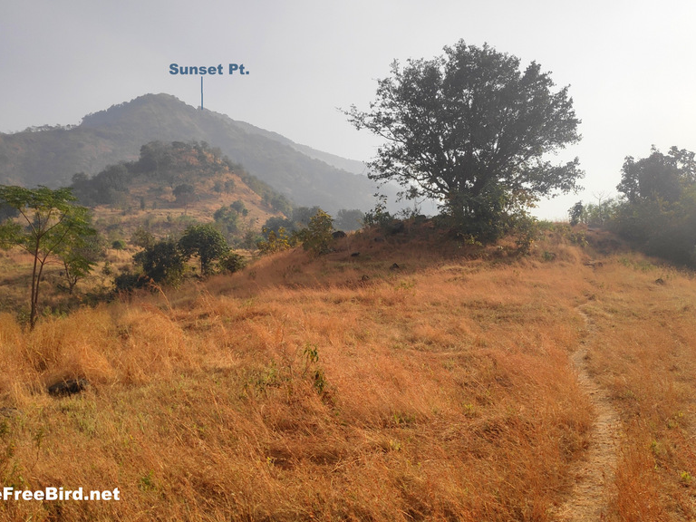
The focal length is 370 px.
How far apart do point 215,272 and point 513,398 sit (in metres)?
19.0

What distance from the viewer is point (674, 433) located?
163 inches

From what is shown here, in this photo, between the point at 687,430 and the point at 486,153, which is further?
the point at 486,153

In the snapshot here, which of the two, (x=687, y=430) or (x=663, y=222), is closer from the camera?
(x=687, y=430)

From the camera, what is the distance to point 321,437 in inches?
158

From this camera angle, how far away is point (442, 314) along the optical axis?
9.94 metres

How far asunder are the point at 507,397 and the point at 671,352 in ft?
15.0

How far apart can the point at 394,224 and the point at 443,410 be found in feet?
68.0

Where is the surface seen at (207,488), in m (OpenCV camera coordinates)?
(-1.24, 2.00, 3.27)

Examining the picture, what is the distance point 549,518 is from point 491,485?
464 millimetres

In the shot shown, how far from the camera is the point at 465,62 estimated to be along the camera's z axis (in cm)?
2464

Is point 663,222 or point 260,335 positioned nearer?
point 260,335

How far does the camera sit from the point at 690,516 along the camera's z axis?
2.98m

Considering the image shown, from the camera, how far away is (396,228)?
23890 millimetres

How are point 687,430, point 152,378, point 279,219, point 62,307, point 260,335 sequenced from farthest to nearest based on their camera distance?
1. point 279,219
2. point 62,307
3. point 260,335
4. point 152,378
5. point 687,430

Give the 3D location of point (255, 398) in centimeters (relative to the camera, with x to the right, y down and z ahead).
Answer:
(-119, 176, 475)

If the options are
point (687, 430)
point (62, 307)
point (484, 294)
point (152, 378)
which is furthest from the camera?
point (62, 307)

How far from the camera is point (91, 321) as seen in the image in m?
8.05

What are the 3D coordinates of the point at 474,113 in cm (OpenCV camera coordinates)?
(848, -985, 2462)

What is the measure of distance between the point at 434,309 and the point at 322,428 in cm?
698

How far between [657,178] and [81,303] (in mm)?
44966

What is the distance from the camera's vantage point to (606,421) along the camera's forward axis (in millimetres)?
4583

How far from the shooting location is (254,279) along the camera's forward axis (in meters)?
16.7
